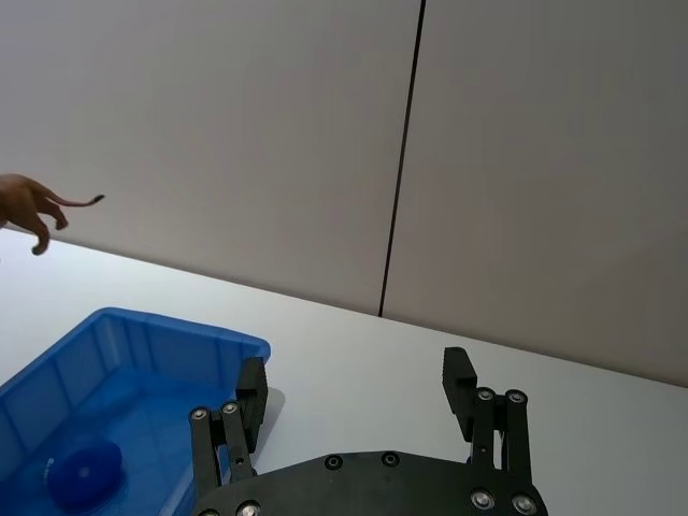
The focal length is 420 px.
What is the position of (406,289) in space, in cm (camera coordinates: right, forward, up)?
(8.0, 52.6, -3.8)

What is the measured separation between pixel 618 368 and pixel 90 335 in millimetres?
568

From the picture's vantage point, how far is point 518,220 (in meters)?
0.447

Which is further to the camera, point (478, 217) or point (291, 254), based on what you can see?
point (291, 254)

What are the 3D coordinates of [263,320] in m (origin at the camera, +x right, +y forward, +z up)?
(-0.097, 0.522, -0.077)

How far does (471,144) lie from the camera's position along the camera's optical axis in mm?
426

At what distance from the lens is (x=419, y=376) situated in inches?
18.11

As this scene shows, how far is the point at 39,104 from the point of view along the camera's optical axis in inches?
21.62

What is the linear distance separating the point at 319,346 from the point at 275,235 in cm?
15.3

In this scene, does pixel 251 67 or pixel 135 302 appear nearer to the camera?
pixel 251 67

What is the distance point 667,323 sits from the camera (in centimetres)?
44.9

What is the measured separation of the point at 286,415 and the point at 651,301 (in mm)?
396

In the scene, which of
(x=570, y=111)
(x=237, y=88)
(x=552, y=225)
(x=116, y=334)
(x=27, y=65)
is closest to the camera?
(x=570, y=111)

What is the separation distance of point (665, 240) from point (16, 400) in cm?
58.8

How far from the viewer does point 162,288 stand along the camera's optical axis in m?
0.561

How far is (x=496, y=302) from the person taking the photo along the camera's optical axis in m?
0.499

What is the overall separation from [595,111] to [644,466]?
32.7 cm

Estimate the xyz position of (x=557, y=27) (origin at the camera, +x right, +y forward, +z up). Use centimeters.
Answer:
(18.5, 36.1, 19.9)

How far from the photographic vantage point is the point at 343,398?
1.397ft

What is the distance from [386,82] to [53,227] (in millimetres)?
547

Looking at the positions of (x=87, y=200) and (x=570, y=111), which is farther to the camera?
(x=87, y=200)

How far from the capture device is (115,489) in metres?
0.325

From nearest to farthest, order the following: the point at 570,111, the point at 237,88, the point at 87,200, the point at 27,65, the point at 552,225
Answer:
the point at 570,111 < the point at 552,225 < the point at 237,88 < the point at 27,65 < the point at 87,200
